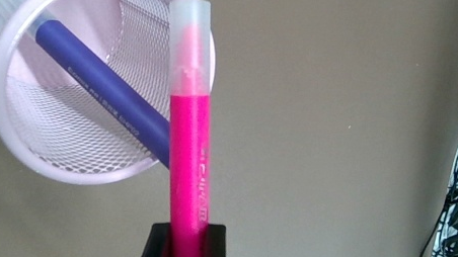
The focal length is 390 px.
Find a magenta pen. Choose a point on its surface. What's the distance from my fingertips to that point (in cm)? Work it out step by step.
Where the fingertips would meet: pixel (190, 249), depth ≈ 16.4 cm
Magenta pen: pixel (187, 13), depth ≈ 13.5 cm
Forward = object depth - fingertip depth = 13.5 - 16.4 = -2.9 cm
Right of the fingertips ≈ 0.1 cm
Down from the fingertips ≈ -9.2 cm
Straight-line distance = √(forward² + right² + down²) = √((-2.9)² + 0.1² + (-9.2)²) = 9.6 cm
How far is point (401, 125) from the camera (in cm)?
55.4
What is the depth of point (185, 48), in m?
0.135
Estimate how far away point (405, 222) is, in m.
0.747
